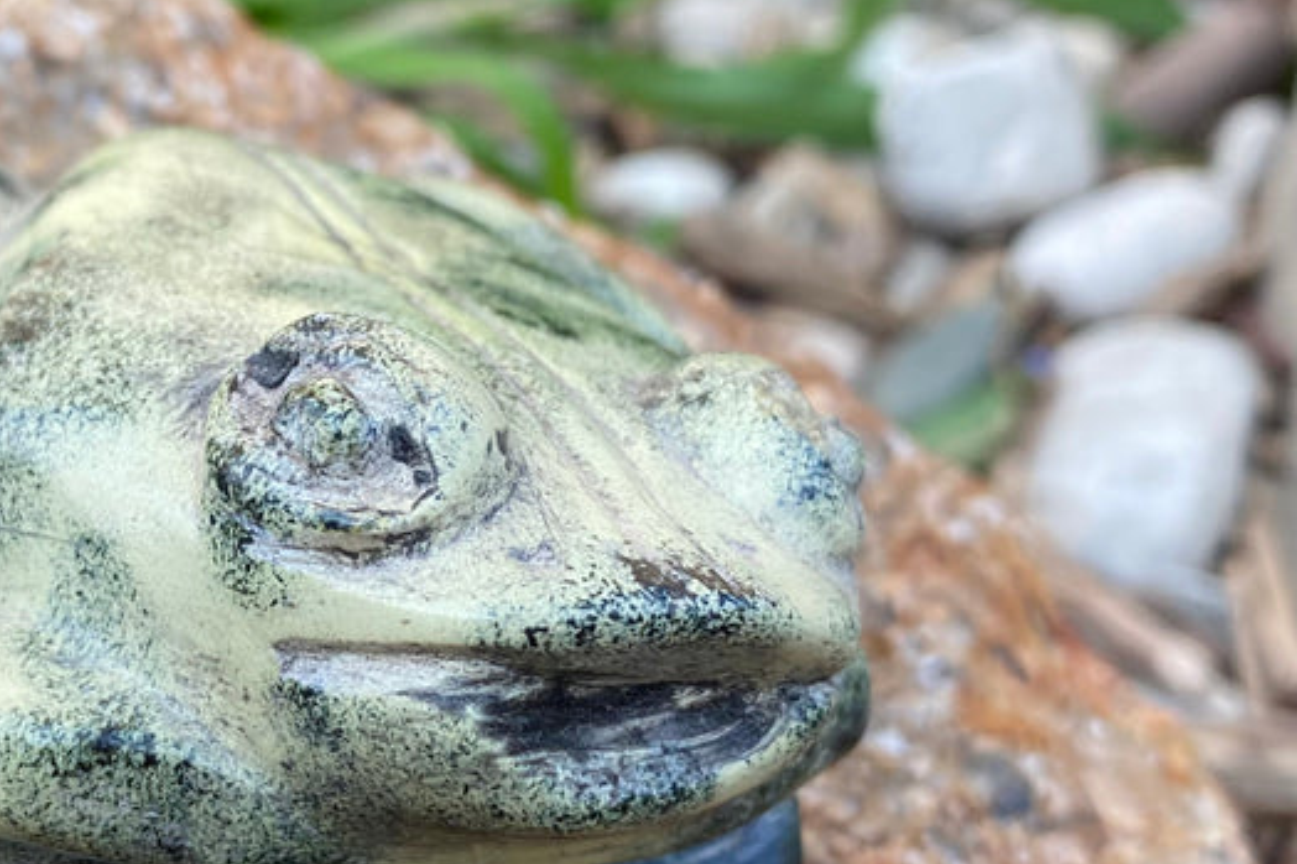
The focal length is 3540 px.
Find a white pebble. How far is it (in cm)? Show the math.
Location: (1144, 449)
Edge pixels: (1107, 575), (1181, 320)
Span in pixels = sqrt((1181 - 1107)^2 + (575 - 320)^2) = 266 px
Physical span: about 3.3 cm
Depth = focal length * physical span / span in pixels = 3540 * 3.3 / 266 = 43.9 cm
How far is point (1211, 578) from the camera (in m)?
0.435
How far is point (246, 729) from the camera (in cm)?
27.4
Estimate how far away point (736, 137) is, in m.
0.497
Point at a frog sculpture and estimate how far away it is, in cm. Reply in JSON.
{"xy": [293, 575], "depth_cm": 27.1}
